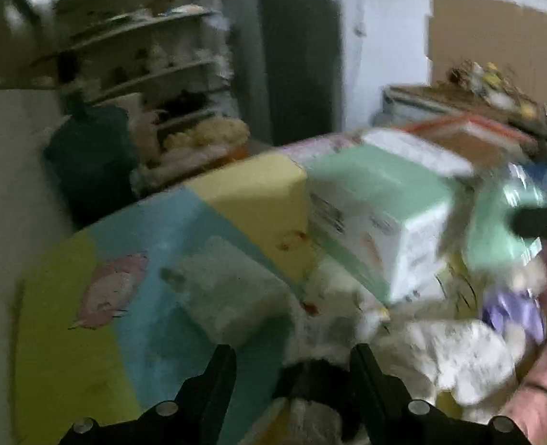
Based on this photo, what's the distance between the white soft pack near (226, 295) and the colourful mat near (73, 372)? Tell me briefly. ~132 mm
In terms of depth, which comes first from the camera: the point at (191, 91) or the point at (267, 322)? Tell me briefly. It's the point at (267, 322).
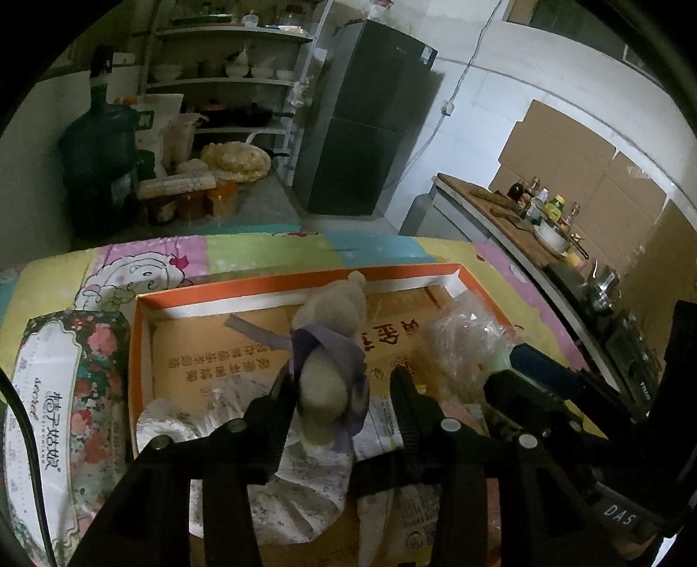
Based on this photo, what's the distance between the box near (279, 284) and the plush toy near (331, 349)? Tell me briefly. ~90 mm
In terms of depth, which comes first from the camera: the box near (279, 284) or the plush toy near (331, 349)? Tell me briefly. It's the plush toy.
